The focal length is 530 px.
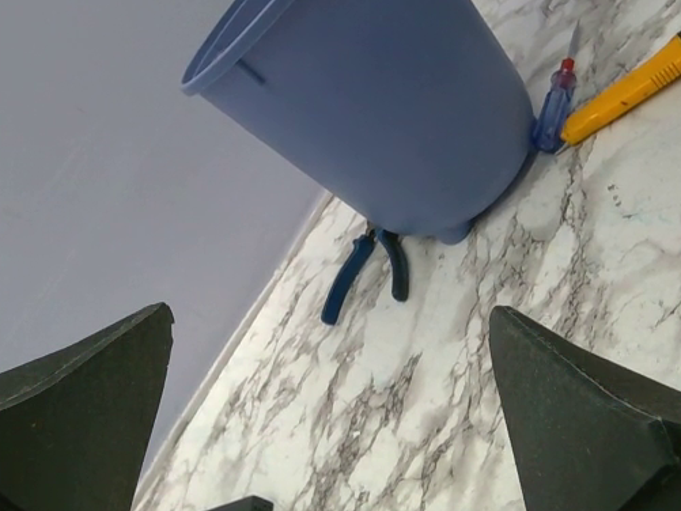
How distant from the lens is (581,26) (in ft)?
1.858

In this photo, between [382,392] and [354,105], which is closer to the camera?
[354,105]

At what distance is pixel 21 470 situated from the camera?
8.3 cm

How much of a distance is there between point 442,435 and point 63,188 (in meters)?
0.526

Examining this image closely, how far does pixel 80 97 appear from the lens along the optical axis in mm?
645

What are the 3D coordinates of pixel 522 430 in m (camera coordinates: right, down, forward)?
(0.042, 0.040, 0.121)

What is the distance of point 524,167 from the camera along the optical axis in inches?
19.91

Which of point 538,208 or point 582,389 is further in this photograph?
point 538,208

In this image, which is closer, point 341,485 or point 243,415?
point 341,485

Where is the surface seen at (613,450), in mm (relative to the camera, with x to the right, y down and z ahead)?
(41, 30, 79)

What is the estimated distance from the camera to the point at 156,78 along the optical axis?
0.685m

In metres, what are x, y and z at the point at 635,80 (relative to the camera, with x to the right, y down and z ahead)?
(0.245, -0.145, 0.432)

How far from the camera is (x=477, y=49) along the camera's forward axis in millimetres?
432

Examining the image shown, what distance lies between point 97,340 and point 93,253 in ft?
2.009

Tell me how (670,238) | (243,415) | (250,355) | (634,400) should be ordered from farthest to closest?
(250,355) > (243,415) > (670,238) > (634,400)

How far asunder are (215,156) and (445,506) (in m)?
0.538

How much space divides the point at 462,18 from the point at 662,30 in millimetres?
205

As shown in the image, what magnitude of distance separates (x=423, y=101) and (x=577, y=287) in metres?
0.183

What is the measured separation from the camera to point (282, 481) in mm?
508

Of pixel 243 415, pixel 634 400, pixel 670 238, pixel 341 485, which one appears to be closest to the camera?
pixel 634 400

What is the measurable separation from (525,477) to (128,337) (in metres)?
0.096

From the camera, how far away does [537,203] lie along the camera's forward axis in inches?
18.40

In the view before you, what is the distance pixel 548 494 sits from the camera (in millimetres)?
106
